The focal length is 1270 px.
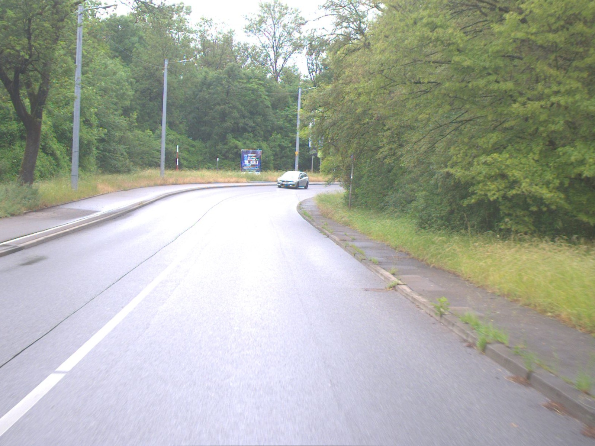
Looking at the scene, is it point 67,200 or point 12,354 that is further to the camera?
point 67,200

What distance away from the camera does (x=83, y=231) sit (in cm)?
3574

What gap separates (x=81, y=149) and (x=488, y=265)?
179ft

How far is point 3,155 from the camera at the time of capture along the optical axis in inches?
2399

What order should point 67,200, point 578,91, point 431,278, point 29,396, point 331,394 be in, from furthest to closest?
point 67,200, point 578,91, point 431,278, point 331,394, point 29,396

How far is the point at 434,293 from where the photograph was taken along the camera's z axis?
19122 mm

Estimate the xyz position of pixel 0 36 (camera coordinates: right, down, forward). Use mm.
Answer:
(-10096, -6283, 43081)

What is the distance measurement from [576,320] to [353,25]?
4268 cm

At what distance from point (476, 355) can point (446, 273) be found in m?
10.8

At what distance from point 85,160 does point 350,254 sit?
32.6 meters

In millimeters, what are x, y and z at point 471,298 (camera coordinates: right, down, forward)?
(2482, 1072, 18262)

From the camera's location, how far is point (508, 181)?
79.3ft

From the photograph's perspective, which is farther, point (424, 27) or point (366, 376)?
point (424, 27)

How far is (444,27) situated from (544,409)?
17417 millimetres

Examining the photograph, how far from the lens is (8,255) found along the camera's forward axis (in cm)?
2551

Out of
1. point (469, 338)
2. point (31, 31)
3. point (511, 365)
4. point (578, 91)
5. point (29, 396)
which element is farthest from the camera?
point (31, 31)

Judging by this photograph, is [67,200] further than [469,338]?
Yes

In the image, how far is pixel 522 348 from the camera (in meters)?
12.6

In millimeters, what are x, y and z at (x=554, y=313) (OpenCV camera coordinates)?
(3224, 1130, 16076)

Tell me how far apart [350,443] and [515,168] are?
1650 centimetres

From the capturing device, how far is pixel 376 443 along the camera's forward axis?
8.20 m

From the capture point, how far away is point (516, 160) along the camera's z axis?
24087 millimetres

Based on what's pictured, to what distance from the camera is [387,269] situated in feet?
80.5
